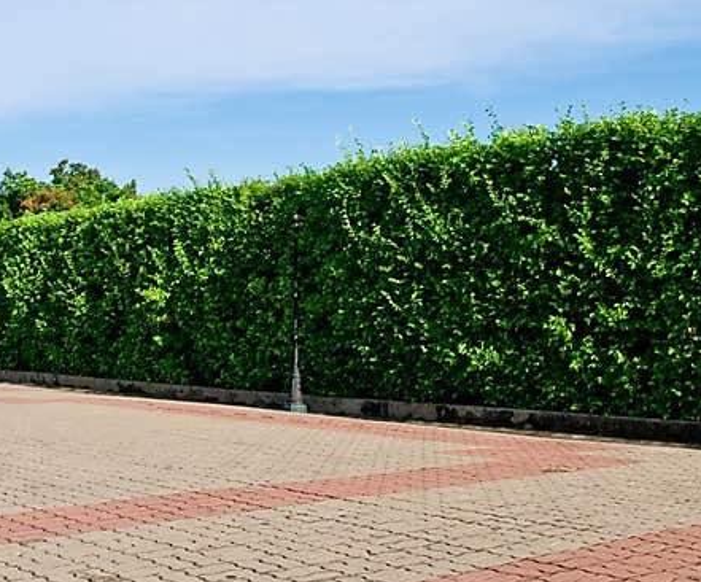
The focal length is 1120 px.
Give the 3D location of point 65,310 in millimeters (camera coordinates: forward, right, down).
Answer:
(22212, -5736, 388)

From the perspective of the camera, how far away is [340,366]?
16.6m

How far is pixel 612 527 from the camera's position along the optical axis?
7516mm

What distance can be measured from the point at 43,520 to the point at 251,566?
2.03m

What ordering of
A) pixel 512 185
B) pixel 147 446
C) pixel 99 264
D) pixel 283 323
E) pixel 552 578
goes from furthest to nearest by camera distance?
pixel 99 264
pixel 283 323
pixel 512 185
pixel 147 446
pixel 552 578

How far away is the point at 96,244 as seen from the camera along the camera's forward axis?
837 inches

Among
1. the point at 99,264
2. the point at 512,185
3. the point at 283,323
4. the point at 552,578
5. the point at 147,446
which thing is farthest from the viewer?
the point at 99,264

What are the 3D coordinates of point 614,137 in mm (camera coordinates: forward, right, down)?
(13458, 3008, -1745)

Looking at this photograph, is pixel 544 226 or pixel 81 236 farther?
pixel 81 236

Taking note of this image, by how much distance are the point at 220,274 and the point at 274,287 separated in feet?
4.11

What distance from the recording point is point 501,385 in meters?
14.5

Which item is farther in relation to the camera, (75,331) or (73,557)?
(75,331)

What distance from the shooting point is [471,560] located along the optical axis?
6.42 meters

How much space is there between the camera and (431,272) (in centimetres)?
1522

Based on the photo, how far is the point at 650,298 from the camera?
42.7 feet

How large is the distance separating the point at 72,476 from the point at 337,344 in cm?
735

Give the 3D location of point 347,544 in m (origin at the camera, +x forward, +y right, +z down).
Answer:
(6.85, -0.02, 1.56)

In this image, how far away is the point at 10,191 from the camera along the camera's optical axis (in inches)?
2361

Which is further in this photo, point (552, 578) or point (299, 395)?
point (299, 395)

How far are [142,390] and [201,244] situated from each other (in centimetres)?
324

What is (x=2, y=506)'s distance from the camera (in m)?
8.03

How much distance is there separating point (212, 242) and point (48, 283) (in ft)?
19.6

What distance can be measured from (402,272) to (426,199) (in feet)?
3.39
